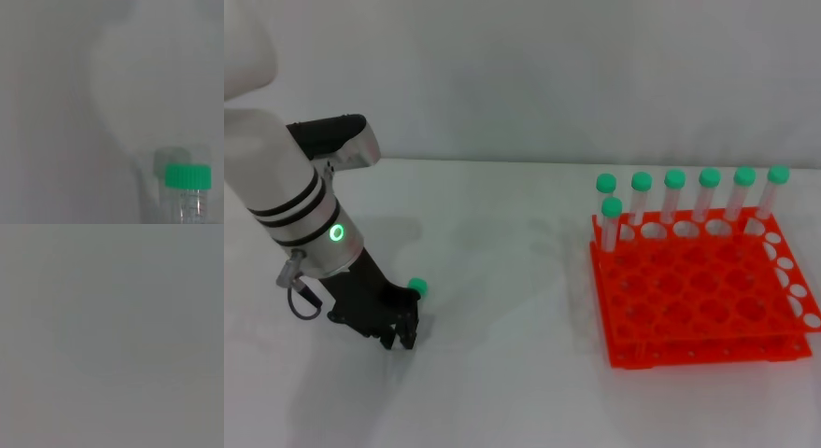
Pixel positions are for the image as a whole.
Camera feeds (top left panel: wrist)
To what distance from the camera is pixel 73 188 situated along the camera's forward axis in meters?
0.172

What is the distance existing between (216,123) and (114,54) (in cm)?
6.5

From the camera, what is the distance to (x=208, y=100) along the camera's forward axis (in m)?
0.196

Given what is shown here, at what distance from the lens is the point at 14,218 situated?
166 mm

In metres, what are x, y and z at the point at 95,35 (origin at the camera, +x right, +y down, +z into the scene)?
(-0.008, -0.037, 0.180)

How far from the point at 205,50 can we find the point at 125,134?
6.3cm

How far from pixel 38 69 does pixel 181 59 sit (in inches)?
2.90

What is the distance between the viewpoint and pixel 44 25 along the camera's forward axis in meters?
0.174

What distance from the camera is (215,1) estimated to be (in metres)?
0.200

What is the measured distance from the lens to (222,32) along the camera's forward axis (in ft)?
0.657

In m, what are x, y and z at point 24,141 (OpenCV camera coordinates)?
(-0.039, 0.013, 0.165)

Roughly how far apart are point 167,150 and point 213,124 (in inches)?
1.16

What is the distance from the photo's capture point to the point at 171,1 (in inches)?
7.61

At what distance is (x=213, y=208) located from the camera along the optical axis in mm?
193
